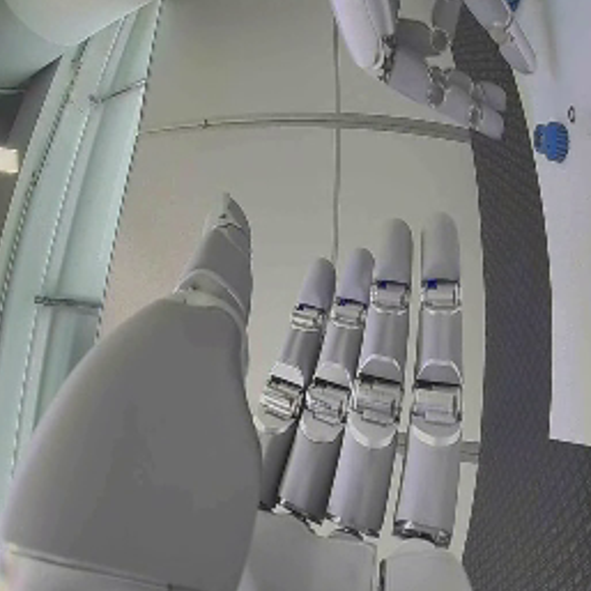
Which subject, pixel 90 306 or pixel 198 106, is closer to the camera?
pixel 198 106

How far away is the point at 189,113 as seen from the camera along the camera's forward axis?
119.4 centimetres

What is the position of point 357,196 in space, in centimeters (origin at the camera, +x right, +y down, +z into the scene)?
(21.3, -26.3, 104.5)

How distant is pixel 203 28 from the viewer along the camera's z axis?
1267 millimetres

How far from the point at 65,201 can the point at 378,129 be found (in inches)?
82.84

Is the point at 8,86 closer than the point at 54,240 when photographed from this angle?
Yes

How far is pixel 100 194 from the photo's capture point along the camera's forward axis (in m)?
1.859

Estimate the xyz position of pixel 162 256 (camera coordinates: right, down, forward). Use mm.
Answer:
(-498, -125, 1106)

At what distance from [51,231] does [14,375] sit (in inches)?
34.04

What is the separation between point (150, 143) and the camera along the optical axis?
1.208m

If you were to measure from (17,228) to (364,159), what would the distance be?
1.926 metres

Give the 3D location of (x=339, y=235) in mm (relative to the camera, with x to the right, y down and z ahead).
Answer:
(144, -155, 1029)

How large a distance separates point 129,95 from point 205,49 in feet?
3.765

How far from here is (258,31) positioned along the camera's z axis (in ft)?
3.972

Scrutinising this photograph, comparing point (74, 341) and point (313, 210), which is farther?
point (74, 341)

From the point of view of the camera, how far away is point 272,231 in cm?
106.0

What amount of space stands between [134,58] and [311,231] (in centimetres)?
213.4

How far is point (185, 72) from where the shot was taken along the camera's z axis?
4.063ft

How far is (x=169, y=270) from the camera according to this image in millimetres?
1091

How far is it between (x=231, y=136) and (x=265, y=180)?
8.65 inches

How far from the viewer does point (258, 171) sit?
1104 mm
